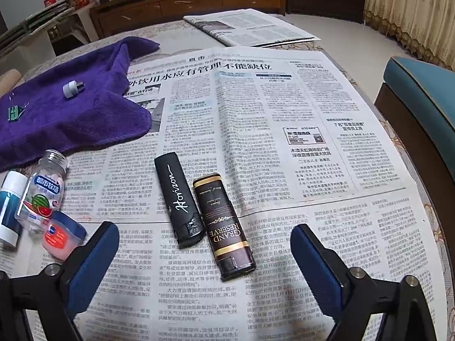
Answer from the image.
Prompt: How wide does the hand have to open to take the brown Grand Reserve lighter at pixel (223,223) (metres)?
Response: 0.023 m

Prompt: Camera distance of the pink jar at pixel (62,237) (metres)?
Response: 0.141 m

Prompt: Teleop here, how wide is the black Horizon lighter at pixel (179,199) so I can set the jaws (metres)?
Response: 0.021 m

